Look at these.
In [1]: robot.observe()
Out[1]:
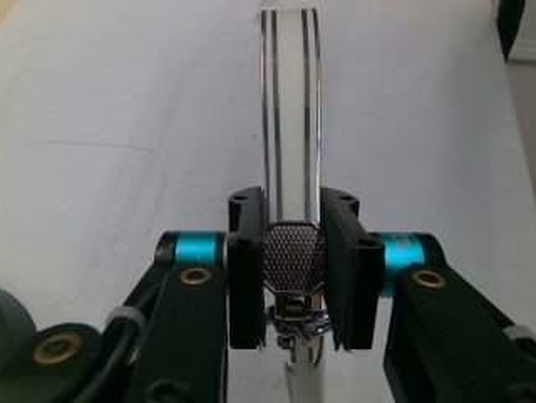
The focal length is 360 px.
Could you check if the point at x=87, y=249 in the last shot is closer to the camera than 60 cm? yes
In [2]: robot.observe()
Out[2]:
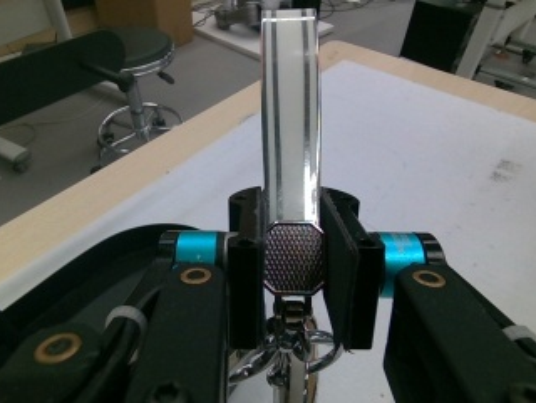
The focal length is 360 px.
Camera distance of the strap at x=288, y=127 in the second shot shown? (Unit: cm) approximately 9.7 cm
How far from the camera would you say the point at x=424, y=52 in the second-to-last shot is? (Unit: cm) approximately 32.3 cm
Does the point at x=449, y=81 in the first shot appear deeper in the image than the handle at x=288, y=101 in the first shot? yes
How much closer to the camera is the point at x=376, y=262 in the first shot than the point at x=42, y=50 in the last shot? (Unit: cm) 8.2 cm
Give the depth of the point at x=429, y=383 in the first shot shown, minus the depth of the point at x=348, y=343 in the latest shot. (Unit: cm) -2.2 cm
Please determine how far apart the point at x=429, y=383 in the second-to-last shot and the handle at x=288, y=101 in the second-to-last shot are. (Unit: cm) approximately 7.1 cm
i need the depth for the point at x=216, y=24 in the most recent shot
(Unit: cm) approximately 238.9 cm
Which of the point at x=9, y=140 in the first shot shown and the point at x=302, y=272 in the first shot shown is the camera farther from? the point at x=9, y=140 in the first shot shown
